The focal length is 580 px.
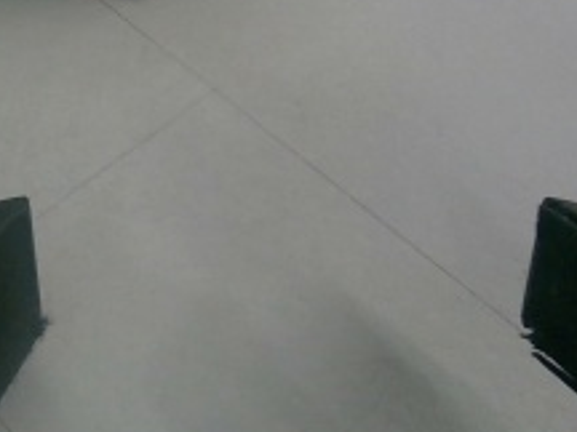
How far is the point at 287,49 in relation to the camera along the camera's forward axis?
18.0 cm

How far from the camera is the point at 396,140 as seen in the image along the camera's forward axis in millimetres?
168

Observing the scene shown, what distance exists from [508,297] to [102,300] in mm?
98

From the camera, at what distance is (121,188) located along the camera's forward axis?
14.7 cm

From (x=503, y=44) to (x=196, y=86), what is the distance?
0.334ft

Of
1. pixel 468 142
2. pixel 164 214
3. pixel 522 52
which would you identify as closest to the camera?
pixel 164 214

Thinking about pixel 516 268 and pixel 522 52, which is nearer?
pixel 516 268

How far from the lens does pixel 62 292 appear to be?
5.18 inches

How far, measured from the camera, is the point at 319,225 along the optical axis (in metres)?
0.150

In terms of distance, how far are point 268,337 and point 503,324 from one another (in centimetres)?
5.6

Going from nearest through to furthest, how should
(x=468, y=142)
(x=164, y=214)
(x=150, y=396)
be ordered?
(x=150, y=396), (x=164, y=214), (x=468, y=142)

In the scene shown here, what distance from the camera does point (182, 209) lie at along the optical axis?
147mm

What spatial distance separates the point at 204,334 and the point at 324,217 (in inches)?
1.72

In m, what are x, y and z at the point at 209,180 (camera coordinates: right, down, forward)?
(-0.021, -0.010, 0.152)

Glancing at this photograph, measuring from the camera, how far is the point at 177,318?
0.133m

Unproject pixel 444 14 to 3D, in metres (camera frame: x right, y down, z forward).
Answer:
(0.052, -0.068, 0.198)

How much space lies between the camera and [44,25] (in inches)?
6.77

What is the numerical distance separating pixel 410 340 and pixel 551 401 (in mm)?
33

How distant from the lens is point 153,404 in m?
0.123

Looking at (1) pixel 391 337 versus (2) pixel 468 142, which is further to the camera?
(2) pixel 468 142

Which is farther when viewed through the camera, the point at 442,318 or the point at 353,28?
the point at 353,28

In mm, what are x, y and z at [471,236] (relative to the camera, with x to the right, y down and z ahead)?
(47, 5, 156)

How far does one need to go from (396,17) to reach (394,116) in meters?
0.043
